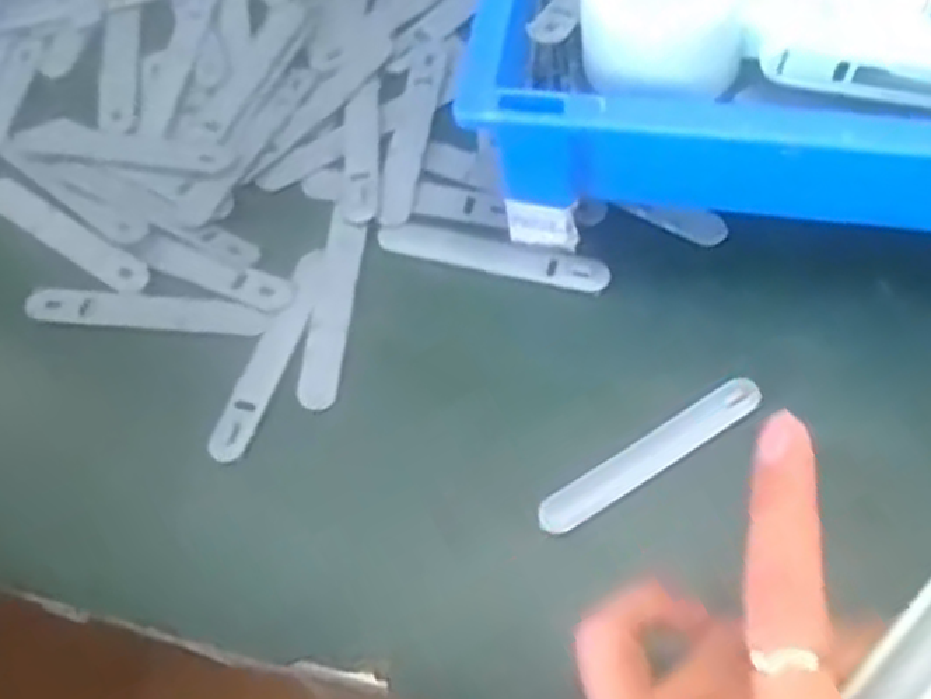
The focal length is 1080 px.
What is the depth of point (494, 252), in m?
0.43
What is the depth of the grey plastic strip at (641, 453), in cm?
39.0
